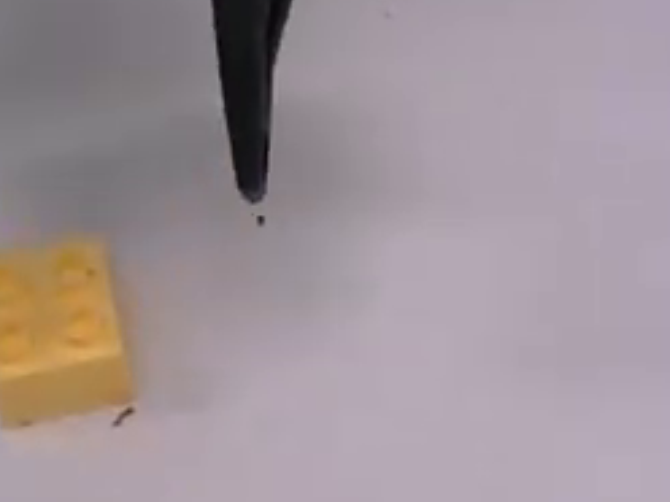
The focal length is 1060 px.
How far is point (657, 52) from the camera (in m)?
0.312
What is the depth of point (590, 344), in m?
0.250
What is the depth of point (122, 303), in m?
0.265
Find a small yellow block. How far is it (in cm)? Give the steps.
Location: (49, 344)
Edge pixels: (30, 249), (63, 413)
Apparent span = sqrt((63 - 30)^2 + (413 - 249)^2) = 167 px
Real span: about 4.0 cm
Depth = focal length * real span / apparent span = 1060 * 4.0 / 167 = 25.4 cm
